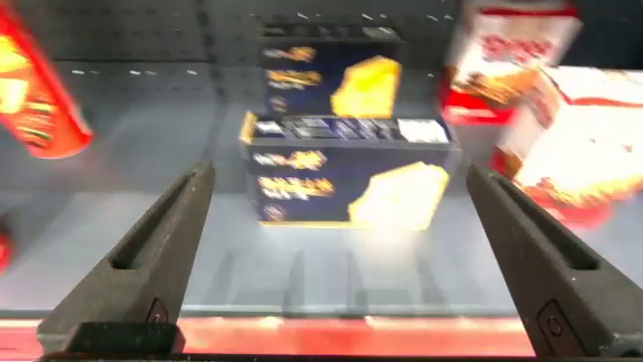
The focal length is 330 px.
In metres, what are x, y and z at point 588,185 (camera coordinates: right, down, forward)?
(0.237, 0.003, 0.287)

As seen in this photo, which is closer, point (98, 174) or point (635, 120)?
point (635, 120)

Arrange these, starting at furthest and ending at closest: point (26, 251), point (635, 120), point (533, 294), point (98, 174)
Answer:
point (98, 174)
point (26, 251)
point (635, 120)
point (533, 294)

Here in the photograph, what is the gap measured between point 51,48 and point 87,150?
0.453ft

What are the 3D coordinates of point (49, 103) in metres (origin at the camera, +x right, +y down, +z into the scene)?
(-0.286, -0.084, 0.342)

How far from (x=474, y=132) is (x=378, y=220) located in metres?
0.22

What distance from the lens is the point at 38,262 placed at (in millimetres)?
293

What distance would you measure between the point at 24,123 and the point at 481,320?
1.594ft

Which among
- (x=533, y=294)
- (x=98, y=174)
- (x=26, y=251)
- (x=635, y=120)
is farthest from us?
(x=98, y=174)

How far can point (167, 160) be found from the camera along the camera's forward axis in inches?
14.90

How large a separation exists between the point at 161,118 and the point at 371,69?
0.28m

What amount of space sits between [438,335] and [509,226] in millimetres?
211

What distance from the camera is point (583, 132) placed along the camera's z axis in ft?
0.81

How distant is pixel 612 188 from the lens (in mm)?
287

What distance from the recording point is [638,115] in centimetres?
23.5

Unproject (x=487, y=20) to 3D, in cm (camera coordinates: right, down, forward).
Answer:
(18.8, -18.2, 36.5)

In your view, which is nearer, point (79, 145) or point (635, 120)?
point (635, 120)

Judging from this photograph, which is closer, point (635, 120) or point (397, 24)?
point (635, 120)

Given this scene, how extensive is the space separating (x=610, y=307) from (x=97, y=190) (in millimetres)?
410

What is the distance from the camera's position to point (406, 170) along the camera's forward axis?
27.6 centimetres

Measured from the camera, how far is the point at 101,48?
0.40 metres

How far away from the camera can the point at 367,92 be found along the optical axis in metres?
0.42

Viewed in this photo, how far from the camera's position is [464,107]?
0.45m
